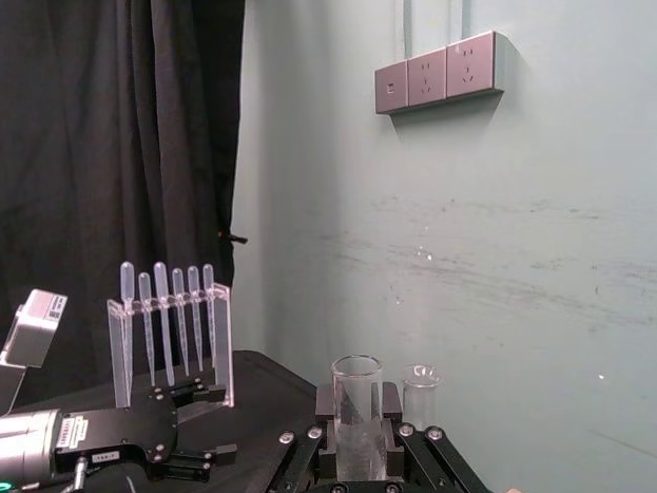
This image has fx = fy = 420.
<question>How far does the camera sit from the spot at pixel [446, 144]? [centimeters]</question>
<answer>77.6 cm</answer>
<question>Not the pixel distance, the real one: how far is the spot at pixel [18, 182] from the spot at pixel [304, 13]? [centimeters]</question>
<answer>83.3 cm</answer>
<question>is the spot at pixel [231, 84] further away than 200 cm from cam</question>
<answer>No</answer>
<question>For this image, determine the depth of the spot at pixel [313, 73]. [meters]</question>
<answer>1.072 m</answer>
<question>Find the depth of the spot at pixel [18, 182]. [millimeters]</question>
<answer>1022 mm</answer>
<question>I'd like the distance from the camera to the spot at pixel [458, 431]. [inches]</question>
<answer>32.4 in</answer>
